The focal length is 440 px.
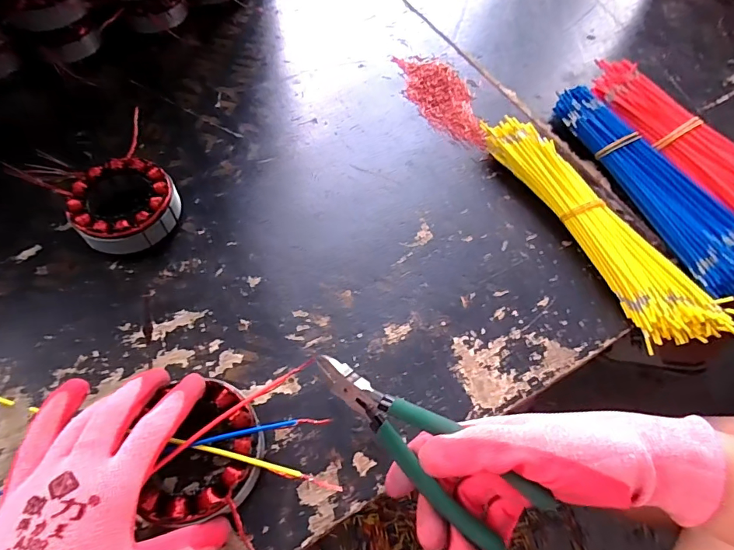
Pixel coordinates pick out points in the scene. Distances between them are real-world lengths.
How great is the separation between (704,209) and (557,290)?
173mm

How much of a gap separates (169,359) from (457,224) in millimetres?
278

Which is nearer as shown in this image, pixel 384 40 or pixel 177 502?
pixel 177 502

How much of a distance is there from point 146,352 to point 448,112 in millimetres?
387

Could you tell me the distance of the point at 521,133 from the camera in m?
0.442

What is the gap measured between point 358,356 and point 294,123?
27.2 cm

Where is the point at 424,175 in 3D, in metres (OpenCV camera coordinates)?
(0.058, -0.101, 0.450)

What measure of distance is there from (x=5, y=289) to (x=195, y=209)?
0.167 m

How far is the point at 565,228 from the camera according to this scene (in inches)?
16.61

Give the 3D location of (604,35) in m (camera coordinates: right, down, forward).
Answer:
(0.308, -0.313, 0.588)

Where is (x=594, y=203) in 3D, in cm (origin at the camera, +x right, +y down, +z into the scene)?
(20.5, -6.4, 40.8)

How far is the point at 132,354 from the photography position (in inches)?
13.26

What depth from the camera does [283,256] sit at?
0.391 m

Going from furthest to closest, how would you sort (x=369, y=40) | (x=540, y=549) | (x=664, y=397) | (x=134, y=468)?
(x=664, y=397), (x=540, y=549), (x=369, y=40), (x=134, y=468)

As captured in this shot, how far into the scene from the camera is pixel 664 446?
0.225 meters

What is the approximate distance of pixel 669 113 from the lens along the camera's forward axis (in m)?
0.470

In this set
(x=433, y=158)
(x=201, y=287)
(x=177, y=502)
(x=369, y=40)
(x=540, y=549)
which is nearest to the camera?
(x=177, y=502)

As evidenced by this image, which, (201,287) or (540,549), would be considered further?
(540,549)

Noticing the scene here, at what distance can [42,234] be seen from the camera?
38.4cm

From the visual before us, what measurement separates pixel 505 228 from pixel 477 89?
195 mm

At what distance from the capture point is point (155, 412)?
249 millimetres

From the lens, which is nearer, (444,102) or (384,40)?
(444,102)

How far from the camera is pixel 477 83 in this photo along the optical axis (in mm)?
521
